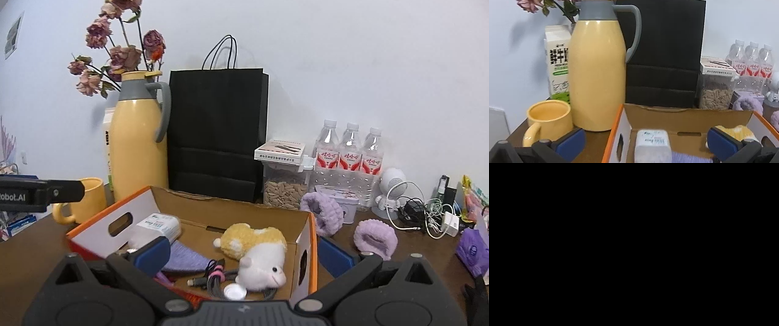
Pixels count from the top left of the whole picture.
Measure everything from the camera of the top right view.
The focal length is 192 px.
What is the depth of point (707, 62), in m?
0.542
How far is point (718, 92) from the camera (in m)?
0.537
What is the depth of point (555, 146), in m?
0.099
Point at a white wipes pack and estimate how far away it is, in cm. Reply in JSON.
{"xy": [652, 148], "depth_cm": 31.8}
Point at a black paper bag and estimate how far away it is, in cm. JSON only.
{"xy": [663, 49], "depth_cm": 52.4}
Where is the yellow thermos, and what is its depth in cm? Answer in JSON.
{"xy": [597, 74], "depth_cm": 38.7}
